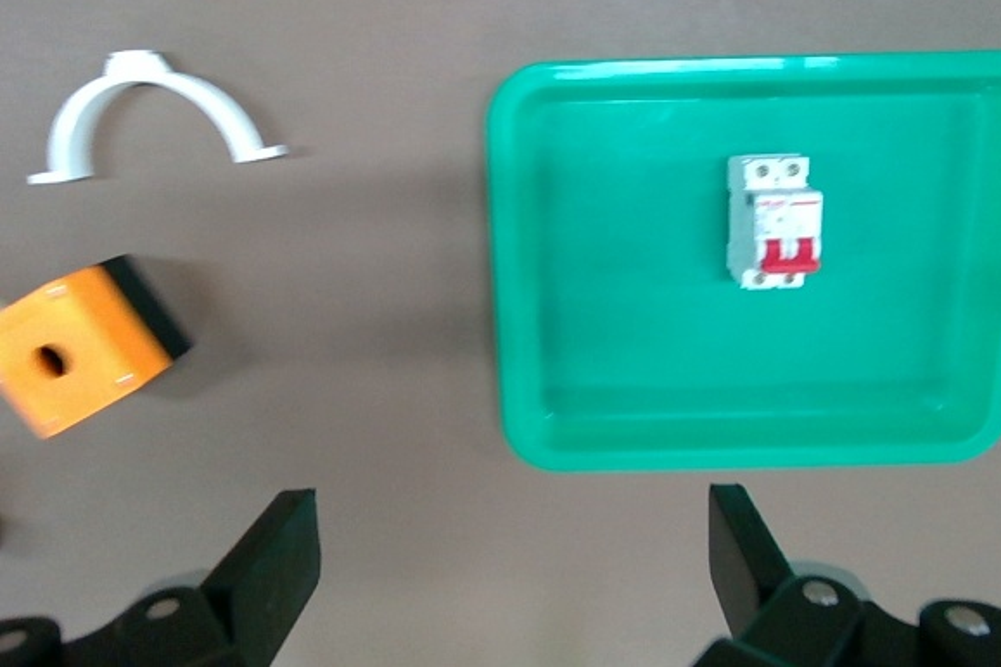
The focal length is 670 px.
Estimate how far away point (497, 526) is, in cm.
49.2
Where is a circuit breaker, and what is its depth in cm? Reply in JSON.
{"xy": [773, 251], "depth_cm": 36.8}
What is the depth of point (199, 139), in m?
0.42
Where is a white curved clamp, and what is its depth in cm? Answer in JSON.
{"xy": [128, 69], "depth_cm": 39.7}
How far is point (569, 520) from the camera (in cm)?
49.0
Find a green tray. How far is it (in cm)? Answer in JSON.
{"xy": [643, 363], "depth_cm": 45.7}
